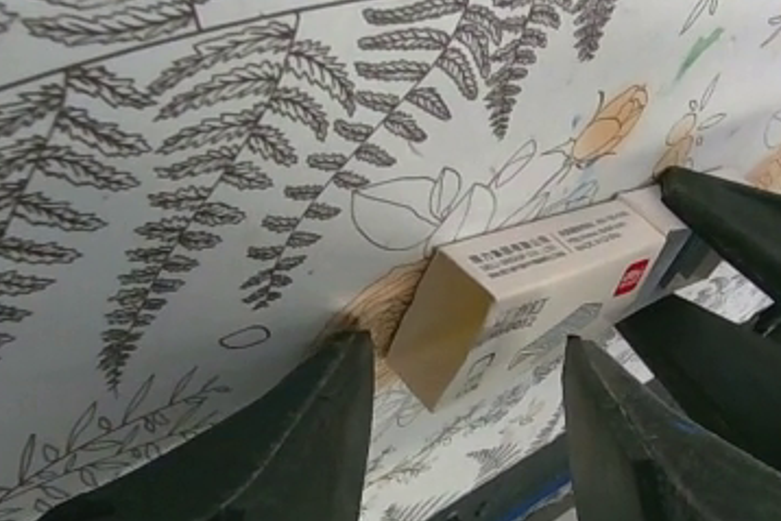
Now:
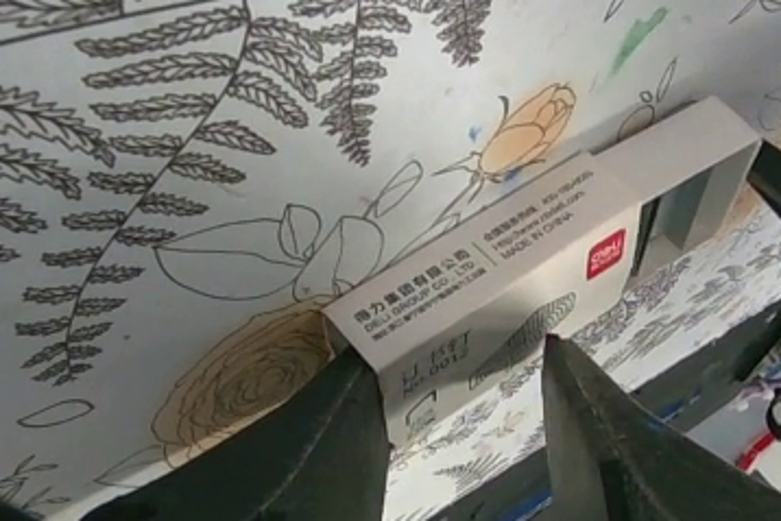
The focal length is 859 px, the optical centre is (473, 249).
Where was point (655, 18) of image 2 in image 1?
[713, 36]
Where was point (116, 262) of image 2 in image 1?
[326, 201]
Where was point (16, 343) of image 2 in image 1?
[244, 264]
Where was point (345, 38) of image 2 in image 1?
[518, 28]
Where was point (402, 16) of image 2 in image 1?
[557, 14]
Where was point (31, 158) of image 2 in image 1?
[308, 101]
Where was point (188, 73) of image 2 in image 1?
[419, 44]
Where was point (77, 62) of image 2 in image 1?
[359, 26]
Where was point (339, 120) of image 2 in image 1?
[495, 97]
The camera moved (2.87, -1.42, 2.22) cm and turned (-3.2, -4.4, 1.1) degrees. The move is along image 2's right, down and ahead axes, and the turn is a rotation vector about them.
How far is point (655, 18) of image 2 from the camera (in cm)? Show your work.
Match in image 1: (713, 36)
Lens distortion: small
Corrected for the turn = (713, 36) rotated by (3.2, 4.4, -1.1) degrees = (786, -27)
Parallax in x = 786 - 655 = 131 px
Pixels from centre = 786 - 473 = 313 px
Depth = (focal length * move right - pixels from centre * move ahead) / parallax = (859 * 2.87 - 313 * 2.22) / 131 = (2465.33 - 694.86) / 131 = 1770.47 / 131 = 13.5 cm
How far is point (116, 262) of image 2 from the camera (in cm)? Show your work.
Match in image 1: (326, 201)
Lens distortion: small
Corrected for the turn = (326, 201) rotated by (3.2, 4.4, -1.1) degrees = (391, 156)
Parallax in x = 391 - 116 = 275 px
Pixels from centre = 391 - 473 = -82 px
Depth = (focal length * move right - pixels from centre * move ahead) / parallax = (859 * 2.87 - (-82) * 2.22) / 275 = (2465.33 - (-182.04)) / 275 = 2647.37 / 275 = 9.6 cm
